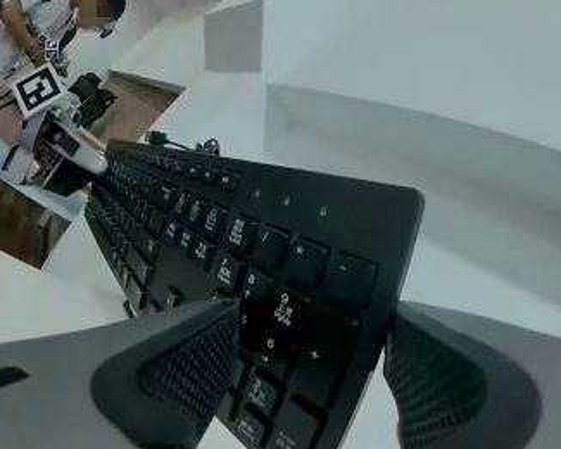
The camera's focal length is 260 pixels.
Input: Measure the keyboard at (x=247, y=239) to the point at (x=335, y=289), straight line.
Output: around 44 millimeters
